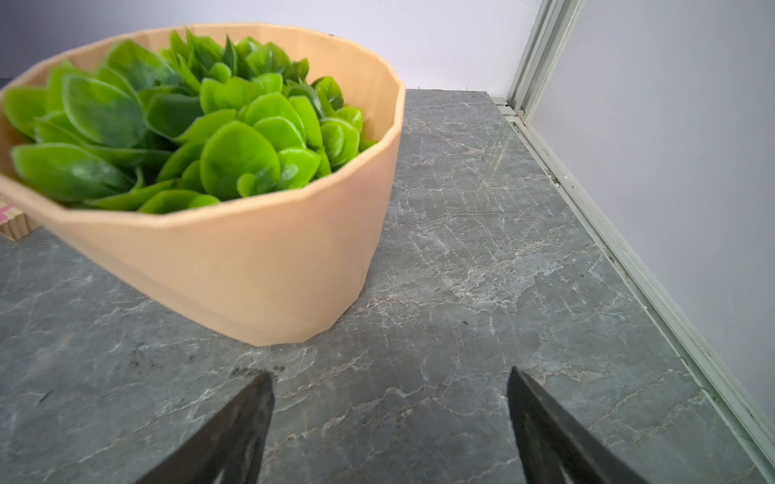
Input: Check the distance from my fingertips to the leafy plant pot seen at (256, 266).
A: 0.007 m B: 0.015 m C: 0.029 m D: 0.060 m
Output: D
